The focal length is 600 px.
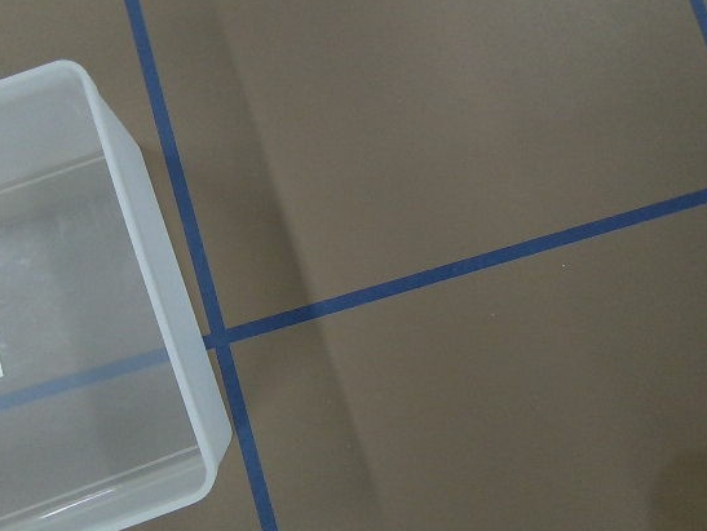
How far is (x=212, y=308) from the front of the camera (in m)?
0.409

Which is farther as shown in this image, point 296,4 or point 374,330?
point 296,4

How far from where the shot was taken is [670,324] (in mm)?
409

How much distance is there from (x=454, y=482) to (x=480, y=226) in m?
0.173

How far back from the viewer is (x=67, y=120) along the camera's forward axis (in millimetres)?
375

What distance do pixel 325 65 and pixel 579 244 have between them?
0.220 metres

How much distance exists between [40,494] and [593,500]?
0.362 meters

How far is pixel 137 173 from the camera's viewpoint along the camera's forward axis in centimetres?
37.8

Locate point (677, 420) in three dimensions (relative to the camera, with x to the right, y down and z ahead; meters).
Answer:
(0.219, 0.105, 0.401)

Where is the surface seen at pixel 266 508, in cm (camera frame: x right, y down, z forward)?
(-5.6, 15.9, 39.3)

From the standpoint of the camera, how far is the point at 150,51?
1.419 ft

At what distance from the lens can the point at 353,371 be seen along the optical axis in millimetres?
404

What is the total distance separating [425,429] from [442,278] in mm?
102

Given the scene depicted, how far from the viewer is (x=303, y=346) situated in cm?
40.6

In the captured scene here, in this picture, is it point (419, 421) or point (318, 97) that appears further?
point (318, 97)

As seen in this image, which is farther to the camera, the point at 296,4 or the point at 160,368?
the point at 296,4

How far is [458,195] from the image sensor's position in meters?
0.420

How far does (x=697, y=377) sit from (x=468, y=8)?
1.005 feet

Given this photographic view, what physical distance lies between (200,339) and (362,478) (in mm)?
141

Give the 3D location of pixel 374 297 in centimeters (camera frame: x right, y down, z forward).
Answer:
(1.4, 2.2, 41.1)

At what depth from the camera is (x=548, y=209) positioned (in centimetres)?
41.9
